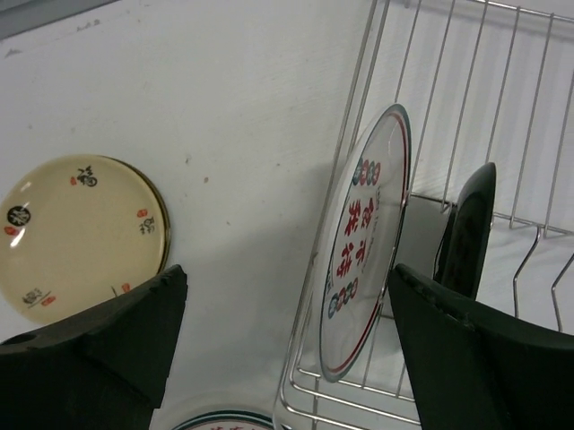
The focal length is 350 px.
Looking through the camera, pixel (469, 159) is about 0.321 meters away.
The estimated depth of the black plate seen at (466, 228) from the camera is 0.193 meters.
The tan plate seen at (81, 238) is at a depth of 0.305 meters.
From the lens, pixel (207, 391) is about 0.308 meters away.
Comparing pixel (9, 287) and pixel (305, 15), the smaller distance from the camera belongs to pixel (9, 287).
